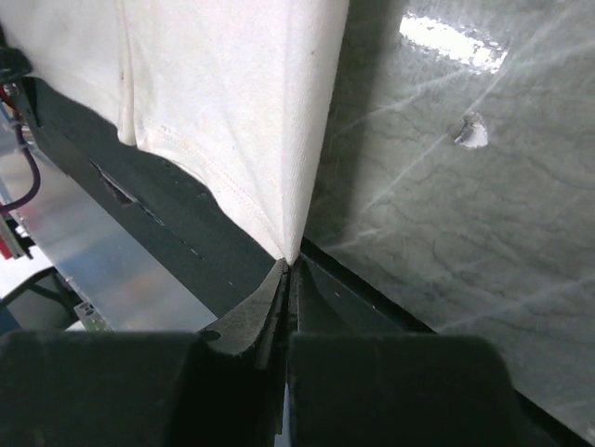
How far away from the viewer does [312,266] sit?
0.532ft

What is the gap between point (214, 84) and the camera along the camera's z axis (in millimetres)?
143

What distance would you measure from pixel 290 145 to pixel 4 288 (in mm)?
2666

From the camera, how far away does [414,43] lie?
0.09m

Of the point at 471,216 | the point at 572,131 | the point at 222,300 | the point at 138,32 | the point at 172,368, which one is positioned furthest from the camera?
the point at 222,300

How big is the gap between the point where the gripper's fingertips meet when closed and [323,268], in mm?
17

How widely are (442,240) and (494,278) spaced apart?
0.060ft

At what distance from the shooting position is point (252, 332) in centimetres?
7.6

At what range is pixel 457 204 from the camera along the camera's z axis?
0.10 meters

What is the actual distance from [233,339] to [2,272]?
9.068ft

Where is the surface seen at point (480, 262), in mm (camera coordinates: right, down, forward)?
(53, 12, 109)

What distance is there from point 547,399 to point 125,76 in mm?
219

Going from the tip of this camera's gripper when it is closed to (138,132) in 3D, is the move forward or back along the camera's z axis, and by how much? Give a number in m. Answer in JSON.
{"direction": "forward", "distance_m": 0.045}

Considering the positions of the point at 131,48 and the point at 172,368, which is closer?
the point at 172,368

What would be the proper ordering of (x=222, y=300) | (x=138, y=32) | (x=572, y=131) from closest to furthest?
1. (x=572, y=131)
2. (x=138, y=32)
3. (x=222, y=300)

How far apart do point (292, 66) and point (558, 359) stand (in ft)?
0.39

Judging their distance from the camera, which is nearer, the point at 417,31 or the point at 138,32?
the point at 417,31

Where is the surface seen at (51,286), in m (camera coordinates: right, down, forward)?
(-1.459, 0.372, 2.081)

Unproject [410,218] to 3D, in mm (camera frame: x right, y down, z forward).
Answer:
(34, -1, 119)

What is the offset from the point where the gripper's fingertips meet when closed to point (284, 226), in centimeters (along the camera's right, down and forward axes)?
(-0.2, -1.6, -0.8)

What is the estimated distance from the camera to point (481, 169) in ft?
0.32

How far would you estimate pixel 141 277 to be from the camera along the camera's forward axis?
1.152 ft

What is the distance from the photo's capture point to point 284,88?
11.7cm

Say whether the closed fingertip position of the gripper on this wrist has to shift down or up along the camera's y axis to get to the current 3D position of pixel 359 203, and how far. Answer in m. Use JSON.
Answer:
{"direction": "up", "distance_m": 0.025}

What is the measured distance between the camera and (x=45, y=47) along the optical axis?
0.23 meters

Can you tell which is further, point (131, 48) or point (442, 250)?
point (131, 48)

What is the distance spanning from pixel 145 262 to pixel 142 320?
14.7 cm
